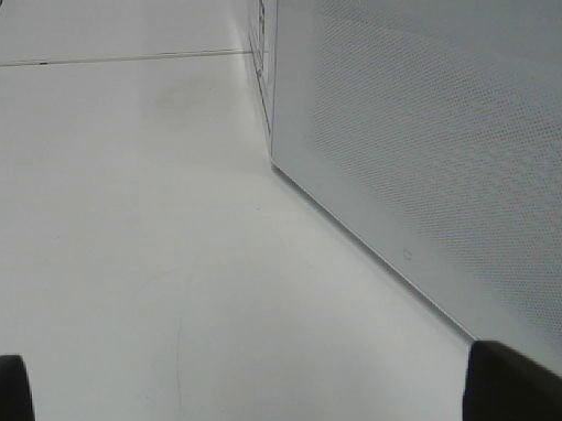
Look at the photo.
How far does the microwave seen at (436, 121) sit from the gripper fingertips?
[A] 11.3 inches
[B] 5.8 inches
A
